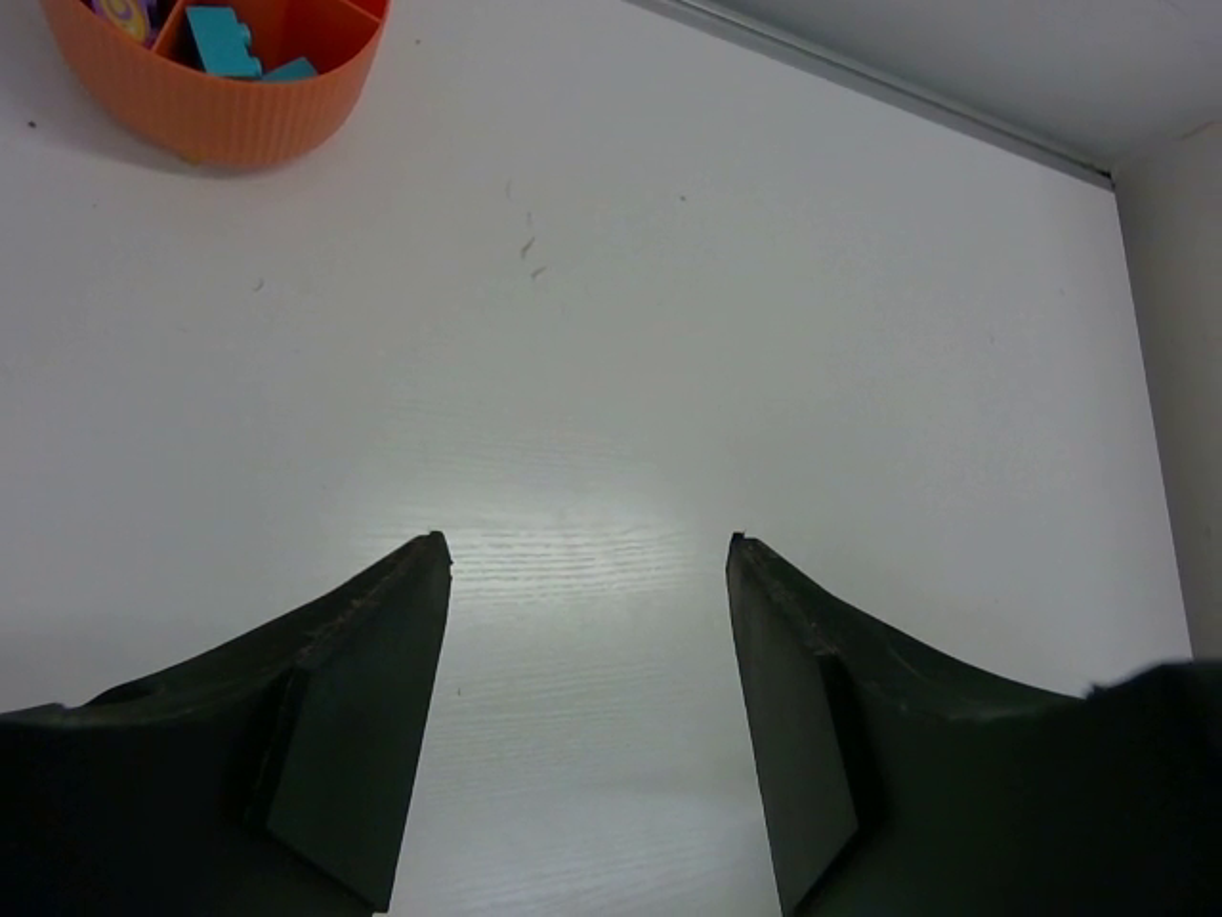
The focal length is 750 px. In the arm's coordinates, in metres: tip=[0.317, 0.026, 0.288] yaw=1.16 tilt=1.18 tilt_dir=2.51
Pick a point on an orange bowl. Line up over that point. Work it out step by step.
Orange bowl: pixel (226, 123)
Where the gripper would land: (357, 617)
Offset right in the picture ≈ -0.089 m
Offset up in the picture ≈ 0.221 m
Picture right, in the arm's axes = (cos(yaw), sin(yaw)) = (cos(1.16), sin(1.16)) = (0.399, 0.917)
Picture up, in the arm's axes = (-sin(yaw), cos(yaw)) = (-0.917, 0.399)
Move = offset right × picture right + offset up × picture up = -0.089 × (0.399, 0.917) + 0.221 × (-0.917, 0.399) = (-0.238, 0.007) m
New position = tip + move = (0.317, 0.026) + (-0.238, 0.007) = (0.079, 0.033) m
Distance to move = √((-0.238)² + 0.007²) = 0.238 m
Lined up to begin with (within 0.02 m)? 0.238 ≥ 0.02, so no
